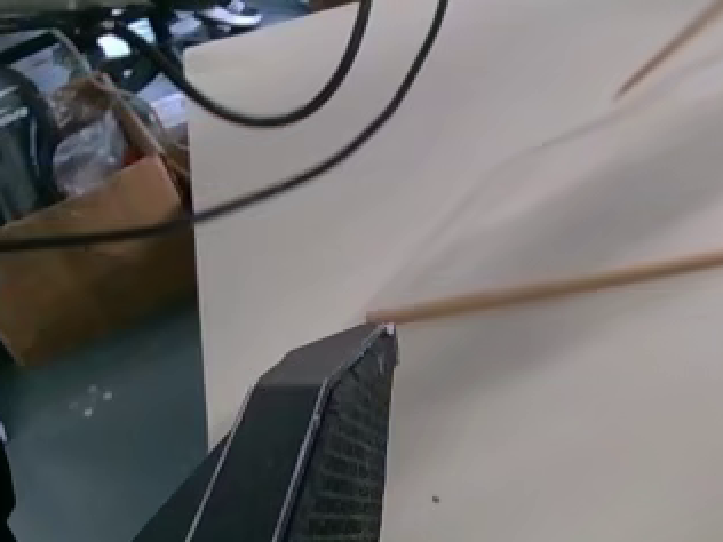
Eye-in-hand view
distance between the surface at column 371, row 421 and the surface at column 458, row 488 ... 27 centimeters
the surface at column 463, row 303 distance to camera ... 43 centimeters
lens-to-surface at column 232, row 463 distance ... 7 centimeters
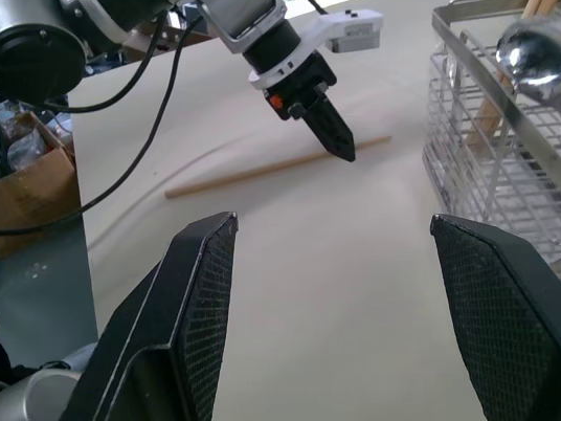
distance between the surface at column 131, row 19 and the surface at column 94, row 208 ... 20 centimeters
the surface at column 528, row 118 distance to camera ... 19 centimeters
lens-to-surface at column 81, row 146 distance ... 50 centimeters
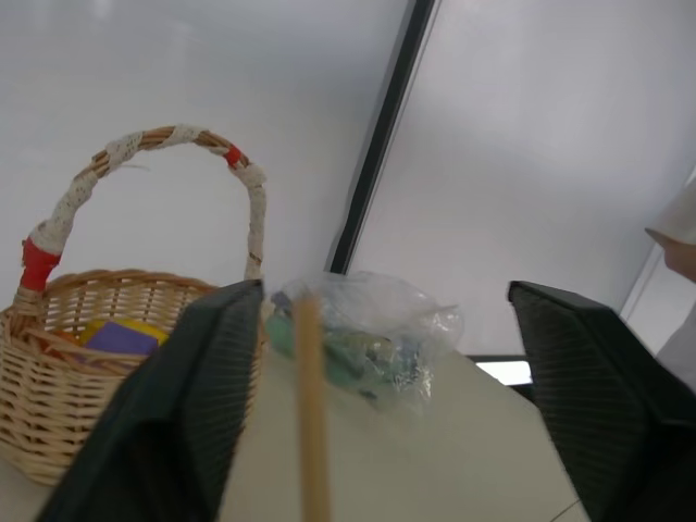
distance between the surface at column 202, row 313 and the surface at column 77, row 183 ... 26 centimeters
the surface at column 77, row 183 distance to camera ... 28 centimeters
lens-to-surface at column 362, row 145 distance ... 87 centimeters
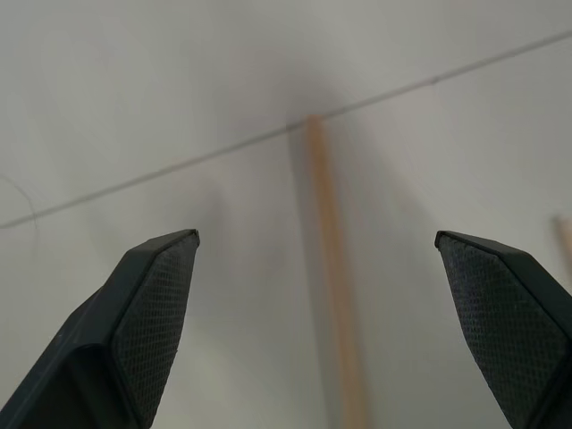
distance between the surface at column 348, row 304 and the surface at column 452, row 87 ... 11 centimeters
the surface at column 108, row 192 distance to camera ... 15 centimeters
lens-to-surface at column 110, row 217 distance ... 15 centimeters
